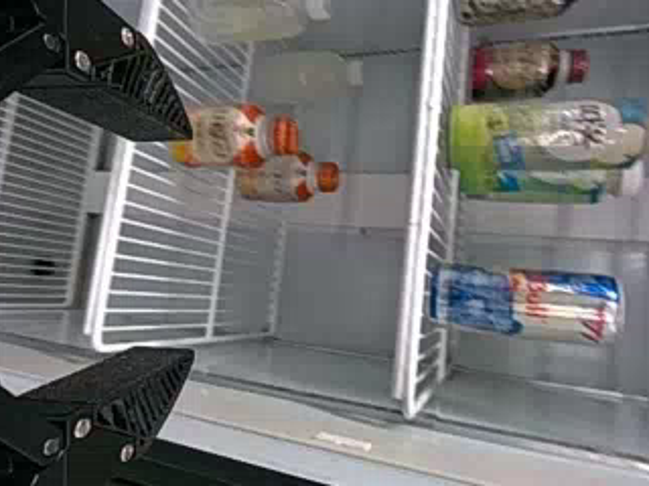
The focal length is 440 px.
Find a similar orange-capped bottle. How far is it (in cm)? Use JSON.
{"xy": [238, 136], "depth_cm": 42.3}
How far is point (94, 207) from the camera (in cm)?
85.9
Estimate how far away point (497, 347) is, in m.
0.601
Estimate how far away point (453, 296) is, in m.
0.333
